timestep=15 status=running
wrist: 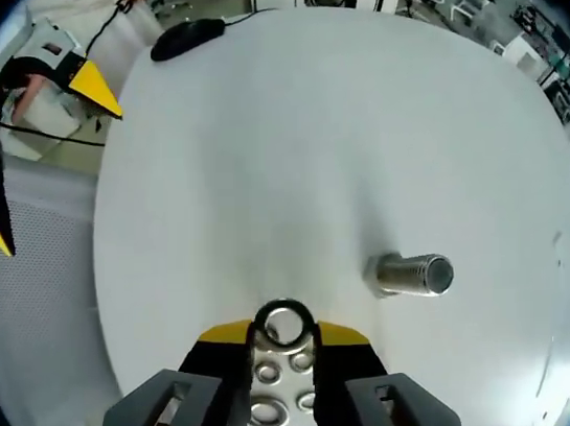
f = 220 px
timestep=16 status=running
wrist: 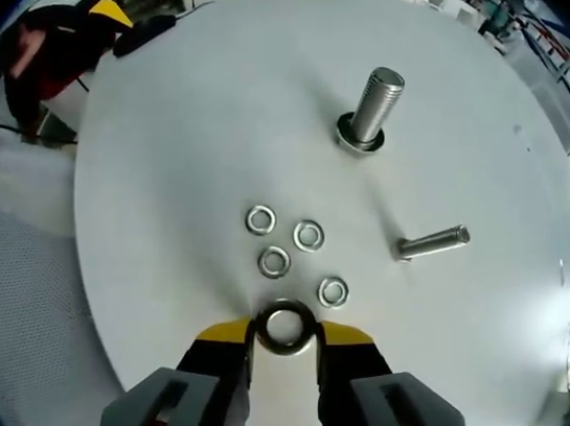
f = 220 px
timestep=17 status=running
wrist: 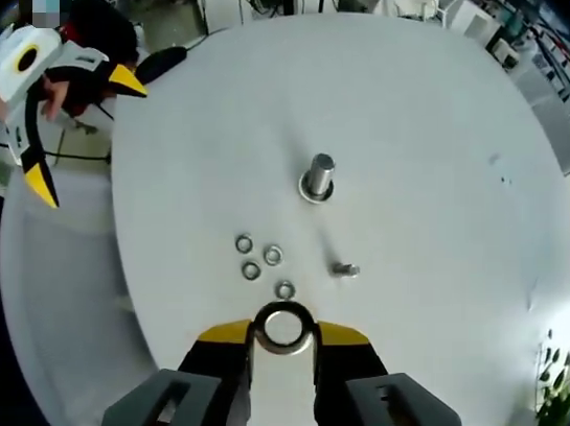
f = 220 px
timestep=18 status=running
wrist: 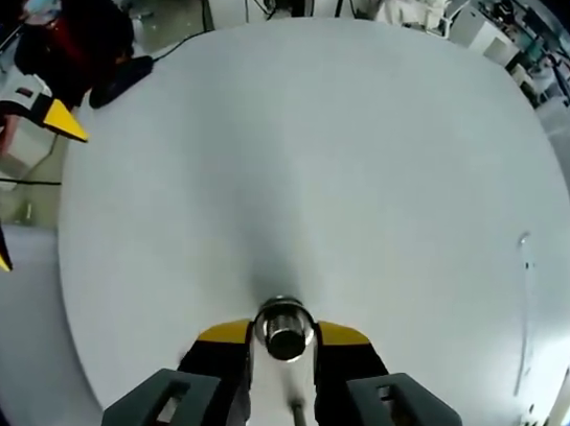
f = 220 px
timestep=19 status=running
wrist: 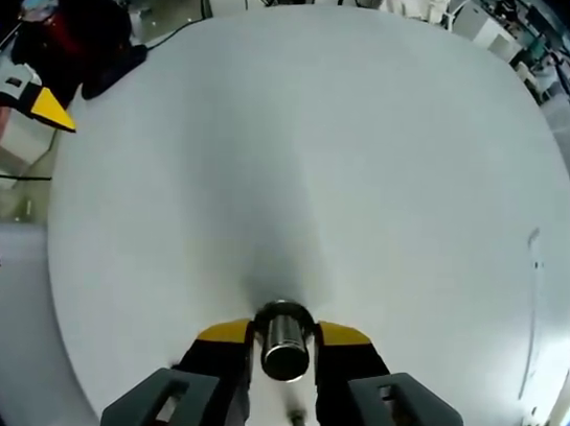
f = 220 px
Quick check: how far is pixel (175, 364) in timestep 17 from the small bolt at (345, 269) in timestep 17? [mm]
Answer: Around 215 millimeters, point to point.
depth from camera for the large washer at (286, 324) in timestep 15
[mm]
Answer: 132 millimeters.
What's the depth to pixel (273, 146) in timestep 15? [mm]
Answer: Somewhere near 167 millimeters.
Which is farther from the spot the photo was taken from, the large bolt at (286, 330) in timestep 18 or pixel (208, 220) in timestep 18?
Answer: It's pixel (208, 220) in timestep 18.
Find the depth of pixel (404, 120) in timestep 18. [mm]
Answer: It's about 205 millimeters away.
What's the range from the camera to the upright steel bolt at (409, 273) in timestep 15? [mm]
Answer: 86 millimeters from the camera.
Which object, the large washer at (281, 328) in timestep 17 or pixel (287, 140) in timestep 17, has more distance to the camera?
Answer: The more distant is pixel (287, 140) in timestep 17.
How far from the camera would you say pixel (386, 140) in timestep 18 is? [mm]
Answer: Somewhere near 196 millimeters.
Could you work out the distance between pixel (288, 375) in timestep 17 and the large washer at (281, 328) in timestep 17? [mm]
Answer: Looks like 56 millimeters.
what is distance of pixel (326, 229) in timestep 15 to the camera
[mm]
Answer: Around 148 millimeters.
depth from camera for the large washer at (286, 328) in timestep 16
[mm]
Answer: 118 millimeters.
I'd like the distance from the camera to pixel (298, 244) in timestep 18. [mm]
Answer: Close to 167 millimeters.
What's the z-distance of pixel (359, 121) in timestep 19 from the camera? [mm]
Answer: Roughly 175 millimeters from the viewpoint.
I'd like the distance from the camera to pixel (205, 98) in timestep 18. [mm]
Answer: I'd estimate 204 millimeters.
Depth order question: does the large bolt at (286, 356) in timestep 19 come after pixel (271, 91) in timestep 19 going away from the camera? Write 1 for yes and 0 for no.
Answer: 0
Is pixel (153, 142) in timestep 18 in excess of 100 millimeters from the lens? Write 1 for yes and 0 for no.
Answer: 1
